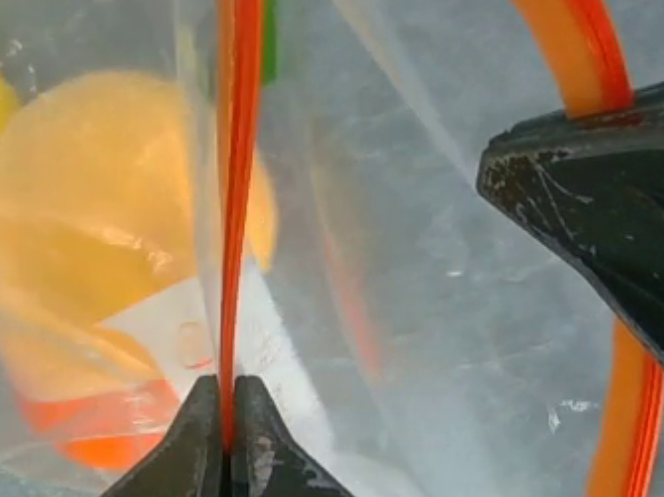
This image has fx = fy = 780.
- With pixel (603, 271) as zero, what's the depth of pixel (422, 94), in centimetres?
- 19.7 cm.
- With pixel (92, 241) as zero, what's the depth of pixel (503, 2), in centimetres?
- 8.6 cm.
- With pixel (601, 490) as zero, what's the depth of pixel (460, 370), in centimetres?
- 20.3 cm.
- how far is pixel (460, 370) from pixel (601, 490) in real life
(Unit: centimetres)
- 20.3 cm.
- Depth of pixel (509, 440) from the viewer, in centimetres?
- 39.6 cm.
- In three-dimensional space, how far apart are pixel (503, 2) and pixel (603, 271), in centimetres?
- 23.6 cm.
